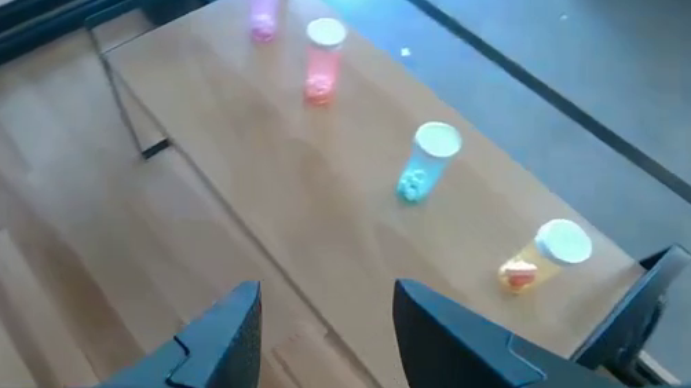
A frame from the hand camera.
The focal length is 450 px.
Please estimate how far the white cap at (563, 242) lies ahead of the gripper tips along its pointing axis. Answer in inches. 5.0 inches.
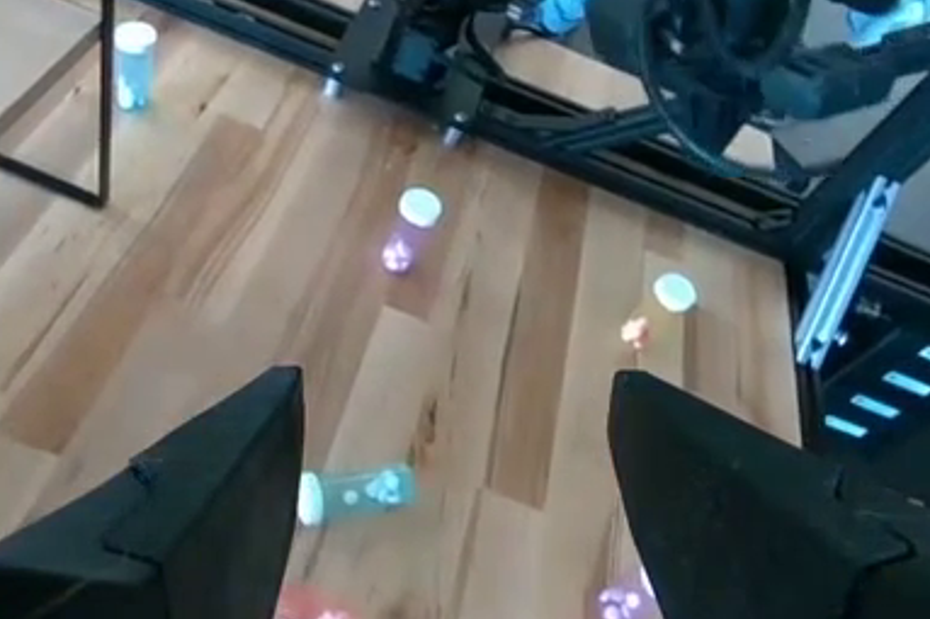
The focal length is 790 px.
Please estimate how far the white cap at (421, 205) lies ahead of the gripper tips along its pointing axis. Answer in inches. 15.6 inches.
